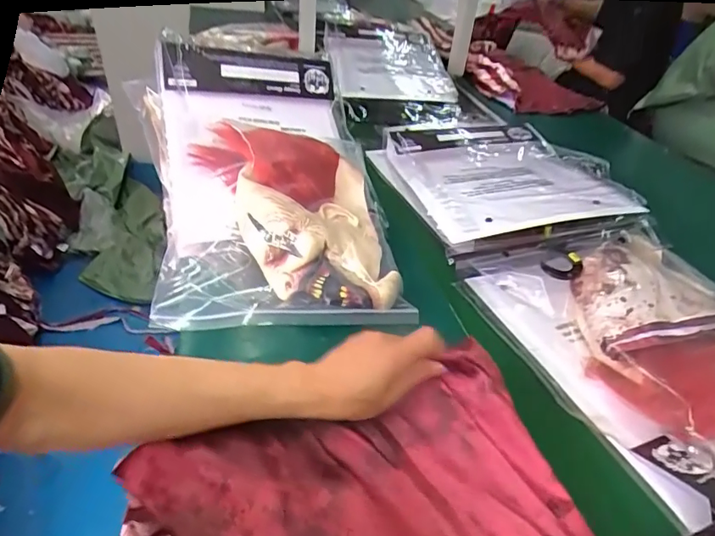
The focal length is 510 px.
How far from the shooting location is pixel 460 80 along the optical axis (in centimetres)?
142.7

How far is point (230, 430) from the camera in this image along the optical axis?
0.475 metres

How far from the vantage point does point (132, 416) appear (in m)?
0.413

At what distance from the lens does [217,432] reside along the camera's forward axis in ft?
1.549

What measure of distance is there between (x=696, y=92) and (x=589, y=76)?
0.288 metres

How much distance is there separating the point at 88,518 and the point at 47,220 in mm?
1040

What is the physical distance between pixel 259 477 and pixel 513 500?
21.7 cm

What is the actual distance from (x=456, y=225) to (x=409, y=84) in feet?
1.996

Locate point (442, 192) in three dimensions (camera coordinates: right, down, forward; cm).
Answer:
(14.1, -12.6, 84.4)

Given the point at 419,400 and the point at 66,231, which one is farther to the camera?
the point at 66,231

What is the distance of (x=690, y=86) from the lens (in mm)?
1366

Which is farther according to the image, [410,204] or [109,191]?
[109,191]

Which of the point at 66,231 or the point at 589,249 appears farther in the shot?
the point at 66,231

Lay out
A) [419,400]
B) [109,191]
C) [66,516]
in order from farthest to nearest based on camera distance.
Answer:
[109,191], [66,516], [419,400]

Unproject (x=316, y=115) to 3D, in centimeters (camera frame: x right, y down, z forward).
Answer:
(-7.2, -26.9, 89.8)

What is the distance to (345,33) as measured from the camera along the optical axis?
1.363 m

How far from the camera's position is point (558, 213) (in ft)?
2.410

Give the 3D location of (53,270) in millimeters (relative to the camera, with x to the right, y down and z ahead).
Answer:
(-1043, 7, 1750)

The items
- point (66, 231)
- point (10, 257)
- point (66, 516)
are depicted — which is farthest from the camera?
point (66, 231)

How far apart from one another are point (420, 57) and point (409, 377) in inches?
44.08

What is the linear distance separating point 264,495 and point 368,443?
103mm

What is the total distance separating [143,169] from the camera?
2.146 meters

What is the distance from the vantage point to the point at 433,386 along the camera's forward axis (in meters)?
0.491
